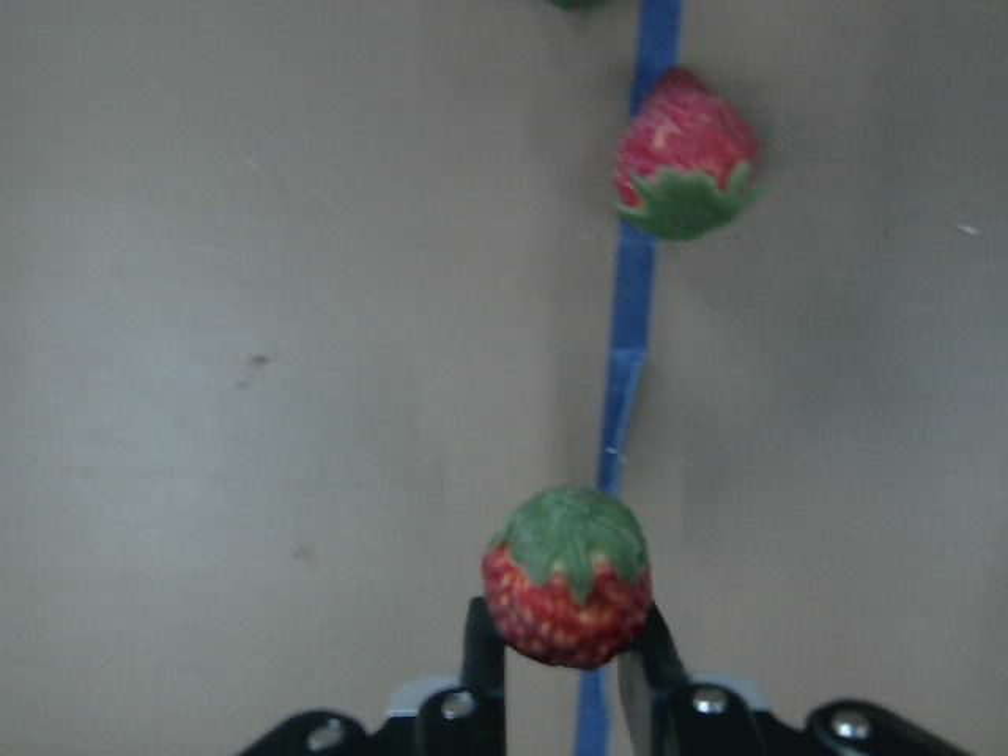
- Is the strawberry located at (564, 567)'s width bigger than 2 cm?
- yes
